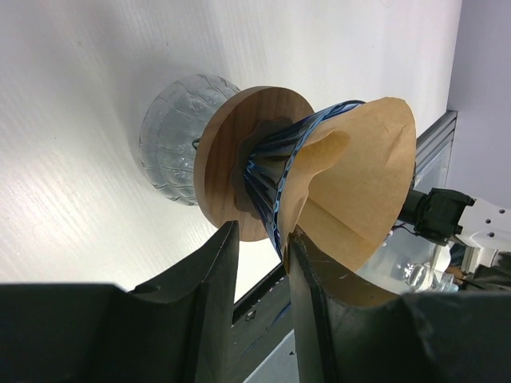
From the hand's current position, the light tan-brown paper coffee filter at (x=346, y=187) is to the right.
